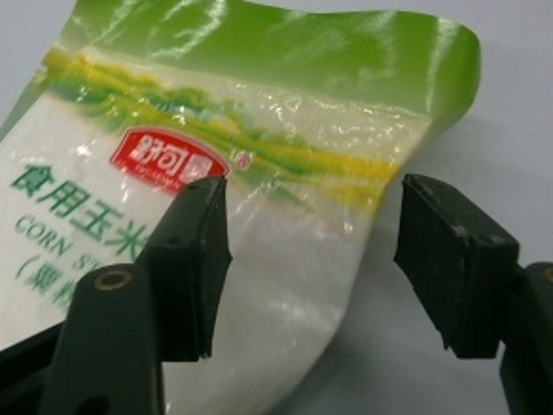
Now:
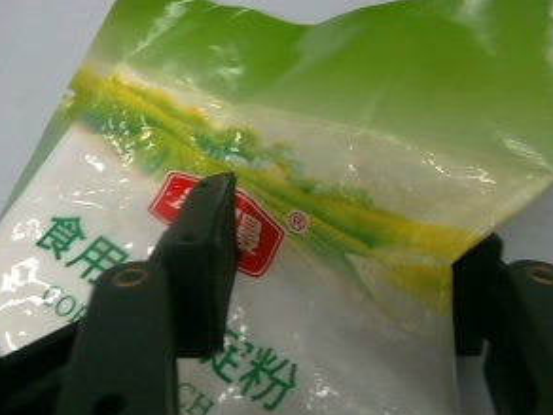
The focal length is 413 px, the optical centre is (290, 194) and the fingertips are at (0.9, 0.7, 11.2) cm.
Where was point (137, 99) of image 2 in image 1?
[100, 74]
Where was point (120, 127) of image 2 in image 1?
[85, 97]
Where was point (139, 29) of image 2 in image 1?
[102, 19]
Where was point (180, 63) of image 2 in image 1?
[136, 41]
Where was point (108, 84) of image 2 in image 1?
[76, 62]
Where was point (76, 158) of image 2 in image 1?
[48, 121]
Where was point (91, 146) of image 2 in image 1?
[61, 112]
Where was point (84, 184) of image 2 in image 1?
[53, 141]
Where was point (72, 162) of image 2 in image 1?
[44, 124]
